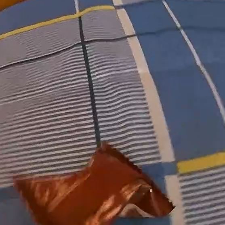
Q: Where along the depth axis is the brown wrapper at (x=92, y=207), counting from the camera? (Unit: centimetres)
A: 10.2 centimetres
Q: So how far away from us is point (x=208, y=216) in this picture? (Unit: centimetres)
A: 11.2 centimetres
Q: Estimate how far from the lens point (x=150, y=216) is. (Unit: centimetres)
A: 11.4 centimetres
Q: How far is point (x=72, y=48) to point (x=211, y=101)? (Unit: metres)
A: 0.109 metres
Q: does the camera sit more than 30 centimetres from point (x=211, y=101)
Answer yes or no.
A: no
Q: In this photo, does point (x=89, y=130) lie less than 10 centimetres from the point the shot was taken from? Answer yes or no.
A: no
